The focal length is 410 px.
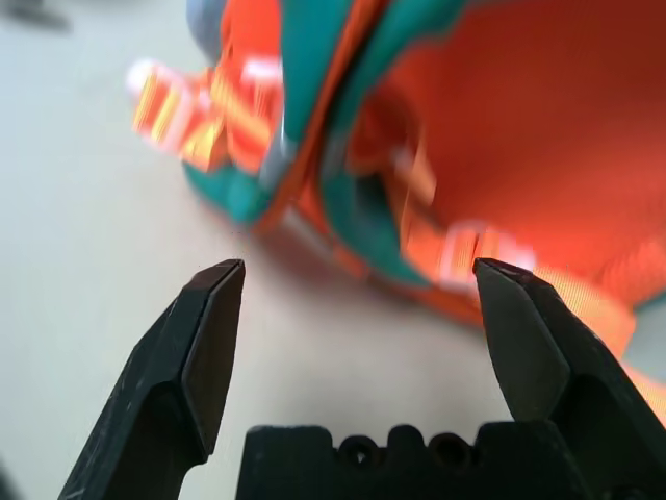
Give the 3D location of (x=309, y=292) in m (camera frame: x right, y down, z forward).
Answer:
(-0.009, 0.025, 0.242)

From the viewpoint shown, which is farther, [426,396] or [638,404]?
[426,396]

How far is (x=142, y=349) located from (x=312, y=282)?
165 mm

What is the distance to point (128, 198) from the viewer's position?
0.254m

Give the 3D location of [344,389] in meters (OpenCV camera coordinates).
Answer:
(0.010, 0.075, 0.220)

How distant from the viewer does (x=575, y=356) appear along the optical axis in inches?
2.99

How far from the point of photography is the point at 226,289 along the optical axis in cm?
10.8

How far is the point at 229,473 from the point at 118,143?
0.213 metres

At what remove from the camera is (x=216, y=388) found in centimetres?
9.7

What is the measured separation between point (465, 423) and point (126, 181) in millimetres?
246

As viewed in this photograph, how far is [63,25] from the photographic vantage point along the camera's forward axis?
1.025 ft

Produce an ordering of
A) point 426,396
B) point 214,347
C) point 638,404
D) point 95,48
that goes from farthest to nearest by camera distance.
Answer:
point 95,48 → point 426,396 → point 214,347 → point 638,404

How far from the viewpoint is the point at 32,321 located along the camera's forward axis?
0.704 ft

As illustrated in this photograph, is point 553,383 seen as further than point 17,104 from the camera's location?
No

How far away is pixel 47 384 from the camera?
20.2 cm

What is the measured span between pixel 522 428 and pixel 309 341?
173 millimetres

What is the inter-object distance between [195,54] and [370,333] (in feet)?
0.815

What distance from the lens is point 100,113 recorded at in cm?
28.1

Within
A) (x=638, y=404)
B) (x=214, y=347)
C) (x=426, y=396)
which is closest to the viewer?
(x=638, y=404)

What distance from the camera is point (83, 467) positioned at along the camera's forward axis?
61mm

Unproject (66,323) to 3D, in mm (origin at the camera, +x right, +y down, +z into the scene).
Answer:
(-137, 39, 216)
